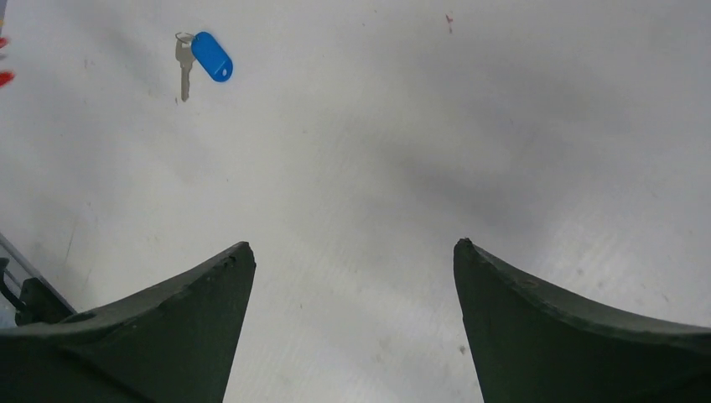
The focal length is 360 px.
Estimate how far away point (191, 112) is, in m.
0.309
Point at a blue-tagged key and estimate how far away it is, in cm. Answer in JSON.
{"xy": [210, 54], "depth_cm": 28.9}
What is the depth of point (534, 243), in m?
0.211
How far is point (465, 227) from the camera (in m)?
0.226
